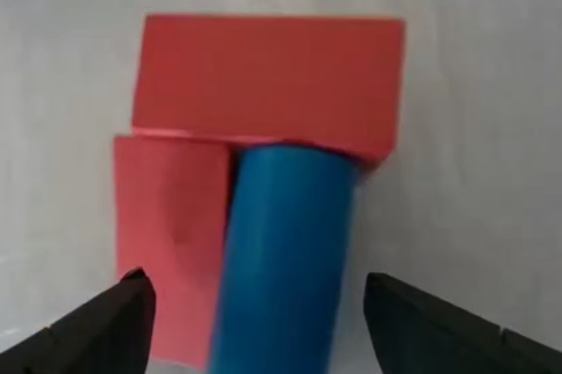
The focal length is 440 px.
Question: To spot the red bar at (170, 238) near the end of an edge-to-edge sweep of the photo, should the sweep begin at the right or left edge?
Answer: right

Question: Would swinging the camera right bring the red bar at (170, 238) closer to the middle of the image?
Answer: no

